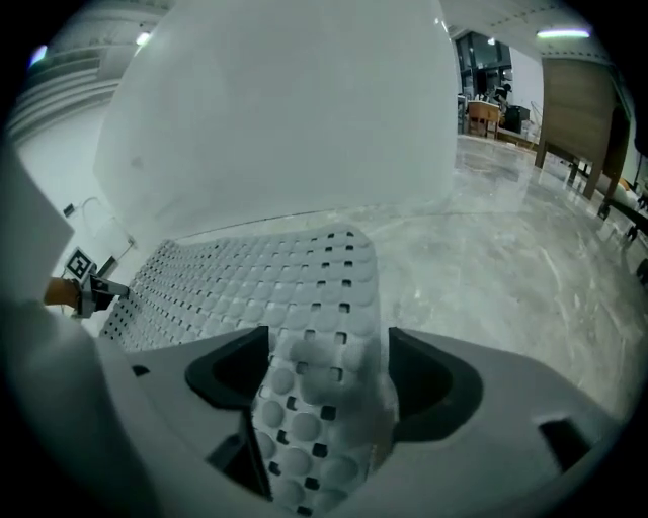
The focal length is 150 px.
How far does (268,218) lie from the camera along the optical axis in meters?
0.335

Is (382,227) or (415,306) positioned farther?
(382,227)

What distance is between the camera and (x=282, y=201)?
0.307m

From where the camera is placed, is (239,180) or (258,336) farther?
(239,180)

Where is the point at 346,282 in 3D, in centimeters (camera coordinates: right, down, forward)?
(1.8, 2.4, 13.0)

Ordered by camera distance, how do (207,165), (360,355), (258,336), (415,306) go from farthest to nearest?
(207,165) → (415,306) → (360,355) → (258,336)

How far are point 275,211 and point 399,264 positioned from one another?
27.1cm

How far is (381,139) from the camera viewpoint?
0.214 metres

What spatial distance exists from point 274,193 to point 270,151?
85 millimetres

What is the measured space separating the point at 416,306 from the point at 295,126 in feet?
1.044

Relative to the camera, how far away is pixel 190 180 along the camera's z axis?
285 mm

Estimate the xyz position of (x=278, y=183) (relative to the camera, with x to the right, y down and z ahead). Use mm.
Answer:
(-94, -143, 283)

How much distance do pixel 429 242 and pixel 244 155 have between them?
0.359 m

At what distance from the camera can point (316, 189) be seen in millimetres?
285

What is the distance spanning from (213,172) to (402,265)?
41.2 centimetres

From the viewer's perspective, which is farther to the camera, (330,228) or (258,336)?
(330,228)

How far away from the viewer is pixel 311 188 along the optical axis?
284 mm

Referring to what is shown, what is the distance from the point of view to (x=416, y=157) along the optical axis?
223mm

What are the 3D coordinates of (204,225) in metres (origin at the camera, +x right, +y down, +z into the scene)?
(-0.352, -0.086, 0.367)

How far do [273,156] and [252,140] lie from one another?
0.175 feet

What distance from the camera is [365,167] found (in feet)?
0.815

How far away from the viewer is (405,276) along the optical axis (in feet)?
0.540

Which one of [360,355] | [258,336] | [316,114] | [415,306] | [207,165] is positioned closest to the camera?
[258,336]
